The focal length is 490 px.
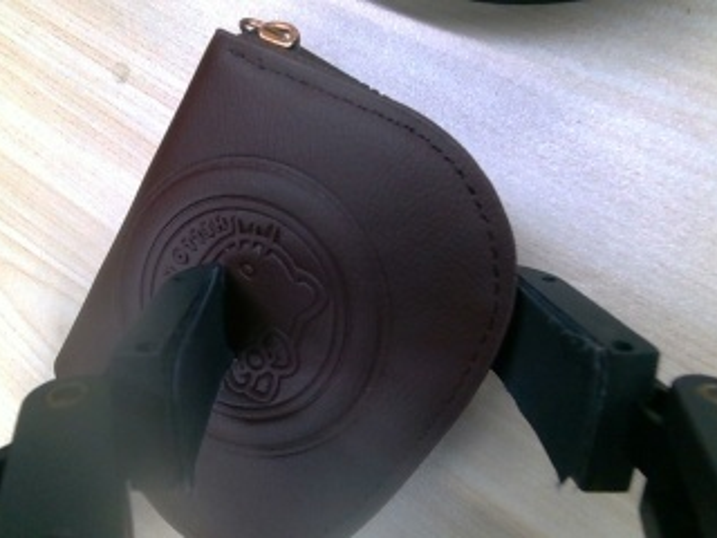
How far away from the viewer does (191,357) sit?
0.074 m

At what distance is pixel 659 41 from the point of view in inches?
4.13

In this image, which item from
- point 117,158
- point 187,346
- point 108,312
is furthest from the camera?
point 117,158

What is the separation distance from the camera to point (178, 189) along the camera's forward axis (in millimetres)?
92

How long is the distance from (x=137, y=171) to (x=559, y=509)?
0.459 feet

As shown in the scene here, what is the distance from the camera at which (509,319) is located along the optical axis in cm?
8.0

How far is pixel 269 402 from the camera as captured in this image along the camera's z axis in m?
0.089

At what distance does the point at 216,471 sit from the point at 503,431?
0.218 feet

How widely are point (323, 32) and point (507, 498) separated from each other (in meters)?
0.121

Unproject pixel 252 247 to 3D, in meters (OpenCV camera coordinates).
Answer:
(-0.020, -0.004, 0.088)

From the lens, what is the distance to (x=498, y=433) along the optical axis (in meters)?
0.118

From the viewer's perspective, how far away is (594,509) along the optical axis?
11.4 centimetres

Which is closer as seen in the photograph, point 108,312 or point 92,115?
point 108,312

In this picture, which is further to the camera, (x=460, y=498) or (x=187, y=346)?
(x=460, y=498)

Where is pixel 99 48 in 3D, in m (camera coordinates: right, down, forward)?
(-0.076, -0.065, 0.137)

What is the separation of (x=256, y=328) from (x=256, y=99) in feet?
0.137

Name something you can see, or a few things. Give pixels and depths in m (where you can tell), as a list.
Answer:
- pouch [323,292]: 0.085 m
- small gold zipper ring [274,32]

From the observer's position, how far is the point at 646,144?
0.351 feet
